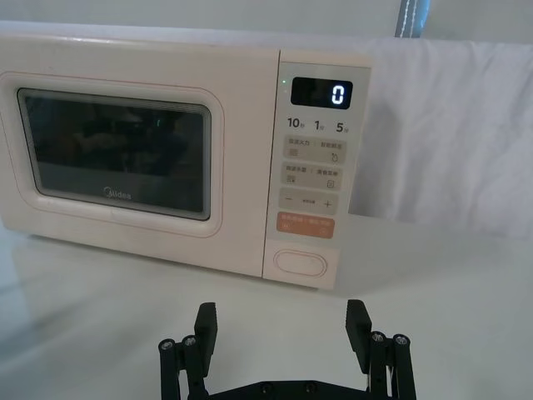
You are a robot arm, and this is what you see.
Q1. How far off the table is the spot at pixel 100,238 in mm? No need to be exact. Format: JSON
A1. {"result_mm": 25}

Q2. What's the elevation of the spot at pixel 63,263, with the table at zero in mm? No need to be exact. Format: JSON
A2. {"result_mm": 0}

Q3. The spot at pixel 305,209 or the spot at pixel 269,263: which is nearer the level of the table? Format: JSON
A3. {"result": "spot at pixel 269,263"}

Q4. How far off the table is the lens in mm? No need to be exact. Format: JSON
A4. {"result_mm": 243}

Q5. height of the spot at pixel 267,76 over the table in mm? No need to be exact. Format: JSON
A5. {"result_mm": 229}

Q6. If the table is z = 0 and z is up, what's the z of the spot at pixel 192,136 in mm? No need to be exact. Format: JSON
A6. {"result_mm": 164}

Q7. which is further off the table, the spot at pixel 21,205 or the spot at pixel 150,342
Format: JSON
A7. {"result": "spot at pixel 21,205"}

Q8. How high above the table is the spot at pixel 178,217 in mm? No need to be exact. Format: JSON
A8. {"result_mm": 70}

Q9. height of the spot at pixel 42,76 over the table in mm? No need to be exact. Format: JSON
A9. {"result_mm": 209}

